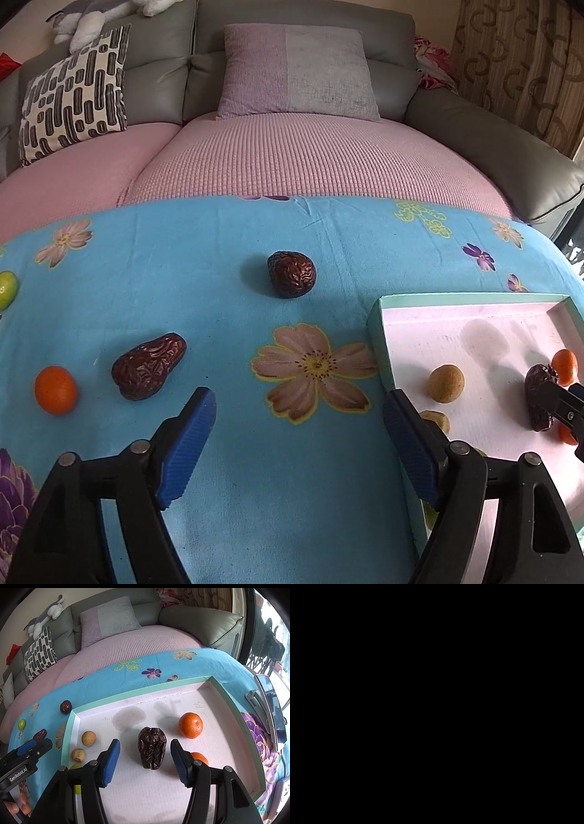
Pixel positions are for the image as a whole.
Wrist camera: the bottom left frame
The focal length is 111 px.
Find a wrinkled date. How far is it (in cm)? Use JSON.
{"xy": [152, 748], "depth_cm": 12.8}
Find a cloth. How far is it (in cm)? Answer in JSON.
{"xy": [109, 679], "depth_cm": 27.3}
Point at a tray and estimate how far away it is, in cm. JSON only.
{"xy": [233, 704], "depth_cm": 13.8}
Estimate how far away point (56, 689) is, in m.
0.317
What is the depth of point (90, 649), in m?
0.482
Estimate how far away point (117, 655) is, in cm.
36.3
